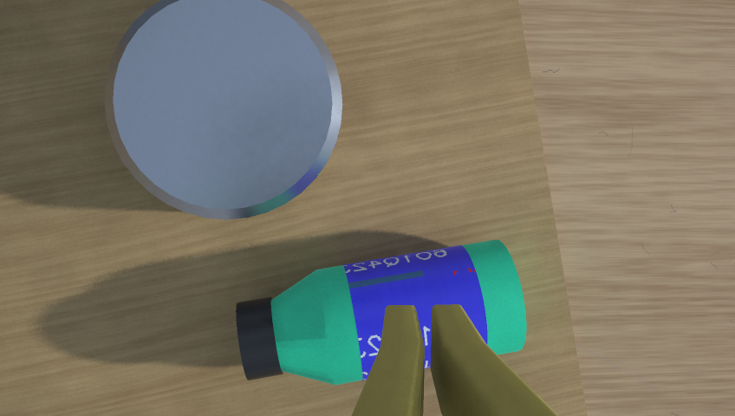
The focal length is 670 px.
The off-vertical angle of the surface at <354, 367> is 57 deg.
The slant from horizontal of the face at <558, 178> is 0 deg.
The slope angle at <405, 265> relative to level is 64 deg.
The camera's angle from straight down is 7 deg.
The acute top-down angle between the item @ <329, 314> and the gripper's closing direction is 8 deg.
